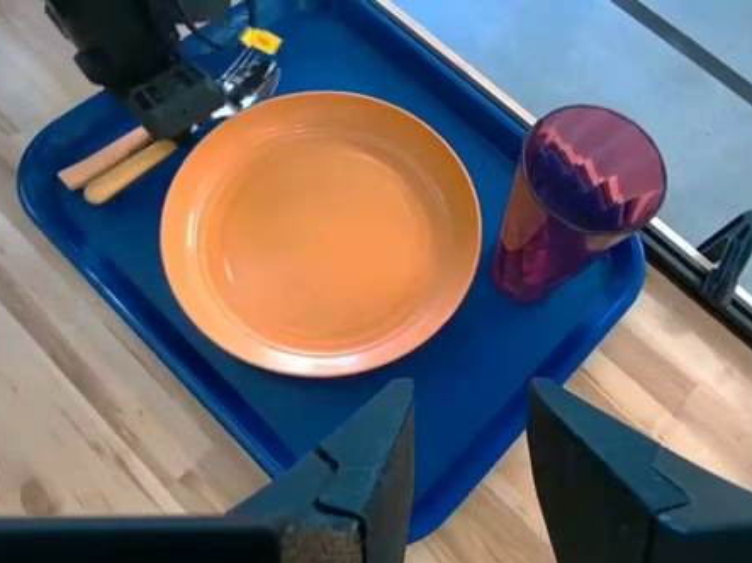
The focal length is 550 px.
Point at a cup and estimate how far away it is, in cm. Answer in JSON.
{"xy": [589, 183], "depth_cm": 32.6}
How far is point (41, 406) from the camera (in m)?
0.406
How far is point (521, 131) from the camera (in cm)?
49.9
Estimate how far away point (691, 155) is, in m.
1.662
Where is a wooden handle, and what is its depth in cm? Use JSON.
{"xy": [114, 180], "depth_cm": 45.8}
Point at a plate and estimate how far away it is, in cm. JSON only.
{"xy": [321, 219], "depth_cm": 46.6}
